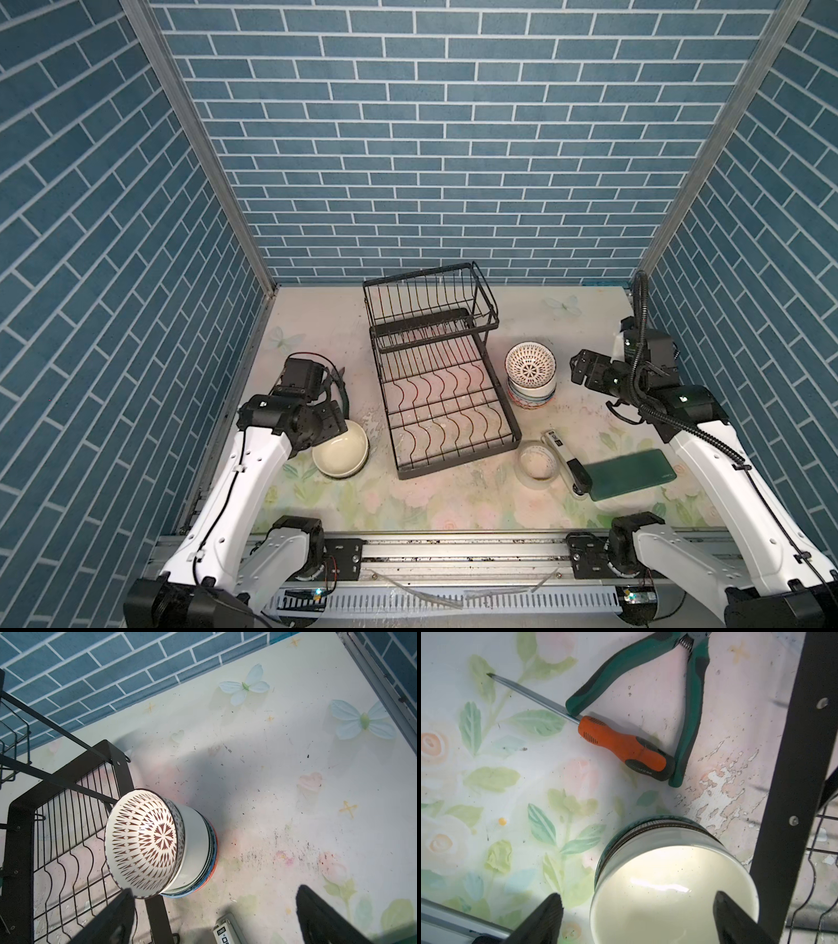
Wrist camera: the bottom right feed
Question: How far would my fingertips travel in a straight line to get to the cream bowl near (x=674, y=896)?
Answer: roughly 0.090 m

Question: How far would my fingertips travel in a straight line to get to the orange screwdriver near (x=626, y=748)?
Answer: roughly 0.123 m

